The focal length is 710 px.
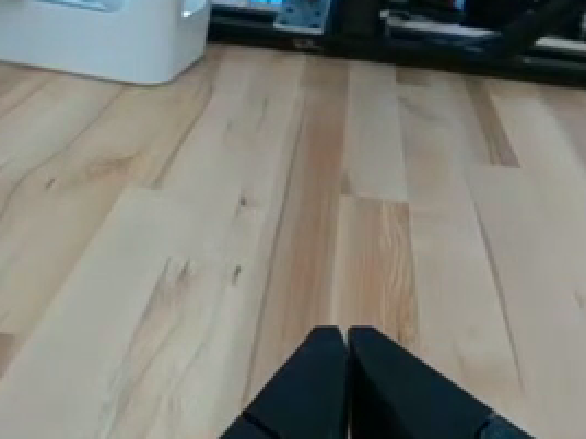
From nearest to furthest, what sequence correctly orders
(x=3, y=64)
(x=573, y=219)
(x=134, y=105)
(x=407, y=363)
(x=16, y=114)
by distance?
(x=407, y=363) < (x=573, y=219) < (x=16, y=114) < (x=134, y=105) < (x=3, y=64)

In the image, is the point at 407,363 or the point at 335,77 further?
the point at 335,77

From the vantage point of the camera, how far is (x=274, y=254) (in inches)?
15.40

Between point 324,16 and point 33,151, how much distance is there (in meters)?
0.389

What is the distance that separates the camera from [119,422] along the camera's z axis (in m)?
0.274

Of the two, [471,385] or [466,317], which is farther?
[466,317]

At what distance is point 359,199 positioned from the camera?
1.499 ft

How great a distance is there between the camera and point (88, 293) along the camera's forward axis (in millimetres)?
342

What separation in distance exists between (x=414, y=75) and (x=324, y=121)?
6.55 inches

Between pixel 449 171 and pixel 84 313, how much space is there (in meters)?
0.286

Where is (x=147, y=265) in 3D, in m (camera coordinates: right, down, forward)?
(-0.076, 0.024, 0.368)

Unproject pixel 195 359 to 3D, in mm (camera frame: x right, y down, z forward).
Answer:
(-43, 62, 310)

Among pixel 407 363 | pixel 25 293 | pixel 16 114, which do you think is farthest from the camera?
pixel 16 114

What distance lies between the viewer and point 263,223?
1.374 feet

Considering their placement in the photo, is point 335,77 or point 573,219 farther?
point 335,77

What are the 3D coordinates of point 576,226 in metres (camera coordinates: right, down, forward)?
(0.182, 0.004, 0.458)

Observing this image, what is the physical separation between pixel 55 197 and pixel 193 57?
0.871 ft

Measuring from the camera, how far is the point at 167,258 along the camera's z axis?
0.376m

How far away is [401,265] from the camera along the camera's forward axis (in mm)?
394

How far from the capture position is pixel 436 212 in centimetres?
45.3

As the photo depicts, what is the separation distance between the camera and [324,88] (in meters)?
0.633

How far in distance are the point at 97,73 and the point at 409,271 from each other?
1.109ft

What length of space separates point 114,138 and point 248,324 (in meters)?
0.220
